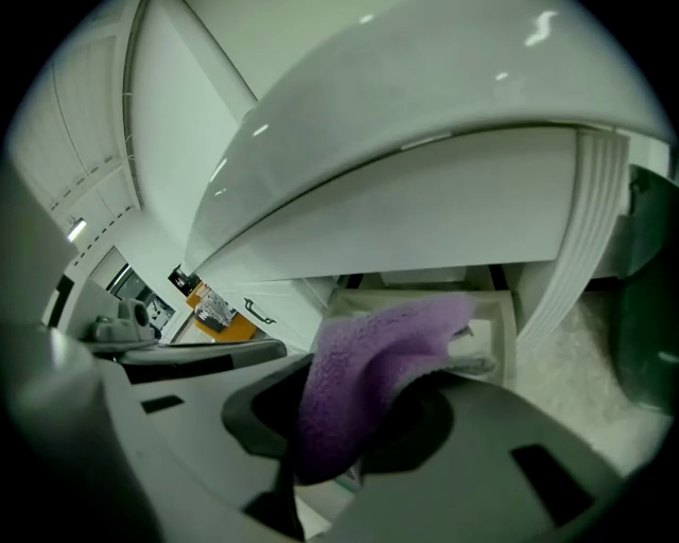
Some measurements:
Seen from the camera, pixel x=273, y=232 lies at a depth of 16.4 centimeters.
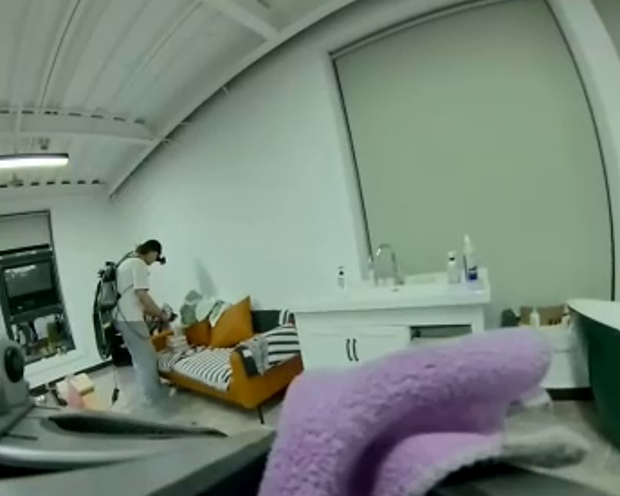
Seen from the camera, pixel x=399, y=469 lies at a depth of 5.5 centimeters.
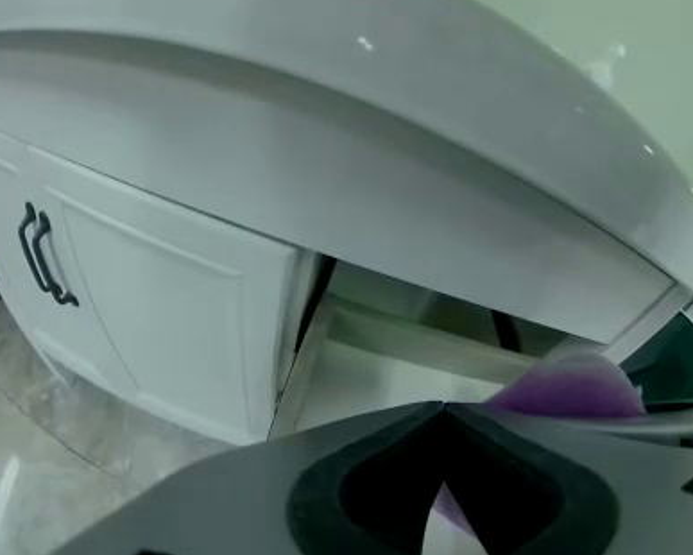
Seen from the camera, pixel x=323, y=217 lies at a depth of 15.6 centimeters.
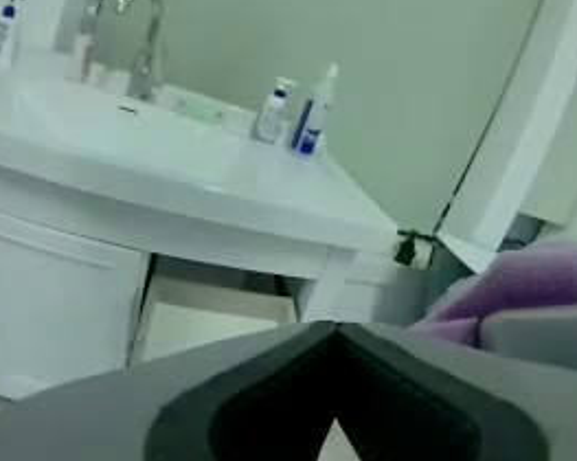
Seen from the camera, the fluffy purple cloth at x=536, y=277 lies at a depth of 11.2 centimeters.
